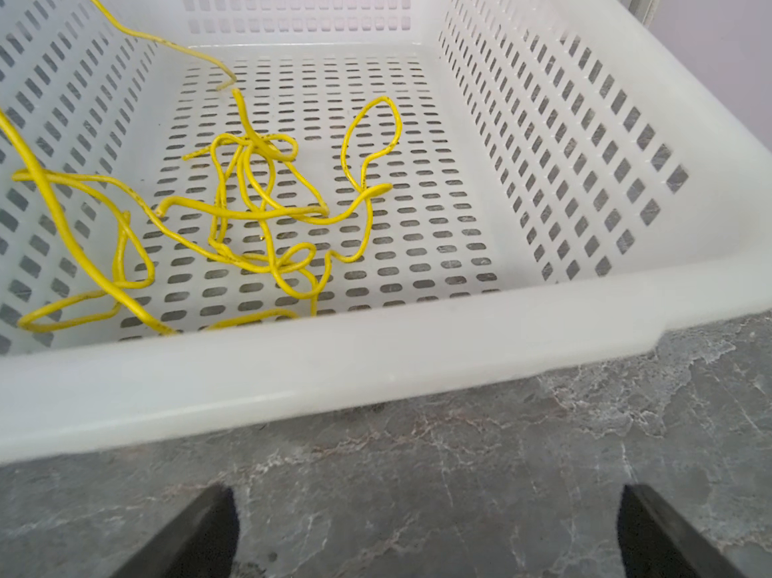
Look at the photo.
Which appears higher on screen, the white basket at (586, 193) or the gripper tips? In the picture, the white basket at (586, 193) appears higher than the gripper tips.
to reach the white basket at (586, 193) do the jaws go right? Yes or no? yes
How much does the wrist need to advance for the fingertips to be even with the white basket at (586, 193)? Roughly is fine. 0.11 metres in the pointing direction.
